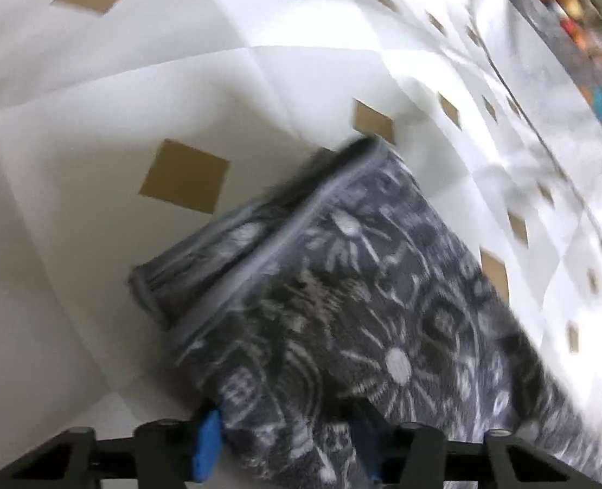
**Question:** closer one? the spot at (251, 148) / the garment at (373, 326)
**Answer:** The closer one is the garment at (373, 326).

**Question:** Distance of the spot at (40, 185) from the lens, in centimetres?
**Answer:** 16.9 centimetres.

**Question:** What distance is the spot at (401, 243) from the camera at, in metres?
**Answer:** Looks like 0.197 metres.

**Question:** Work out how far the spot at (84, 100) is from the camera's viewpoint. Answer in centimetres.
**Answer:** That's 19.7 centimetres.

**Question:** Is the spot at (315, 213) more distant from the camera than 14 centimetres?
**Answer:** Yes

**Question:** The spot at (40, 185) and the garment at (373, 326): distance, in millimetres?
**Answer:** Estimated: 171 millimetres.

